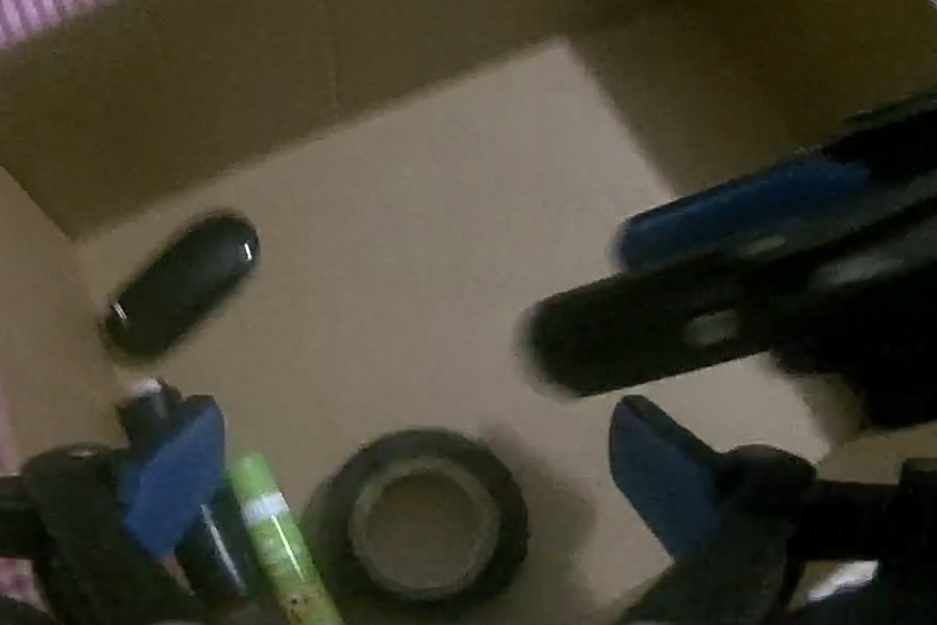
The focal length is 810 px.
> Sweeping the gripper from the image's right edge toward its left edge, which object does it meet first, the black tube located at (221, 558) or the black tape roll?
the black tape roll
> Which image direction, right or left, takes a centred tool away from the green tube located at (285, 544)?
right
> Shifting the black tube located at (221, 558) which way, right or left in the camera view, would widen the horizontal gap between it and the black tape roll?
left
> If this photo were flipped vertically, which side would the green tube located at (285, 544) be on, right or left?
left
